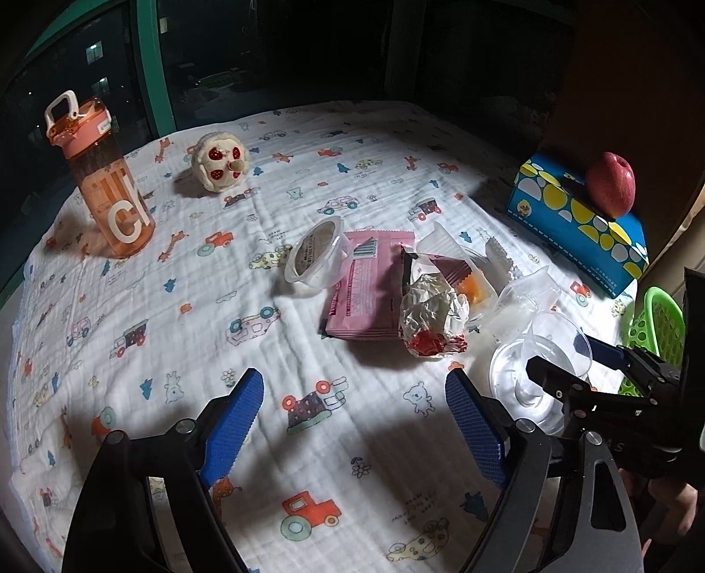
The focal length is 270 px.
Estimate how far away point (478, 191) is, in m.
0.364
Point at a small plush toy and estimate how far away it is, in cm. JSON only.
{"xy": [219, 161], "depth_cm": 28.9}
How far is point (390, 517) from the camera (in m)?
0.141
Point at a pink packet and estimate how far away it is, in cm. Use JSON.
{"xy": [365, 301], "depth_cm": 21.7}
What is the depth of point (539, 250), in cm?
29.4
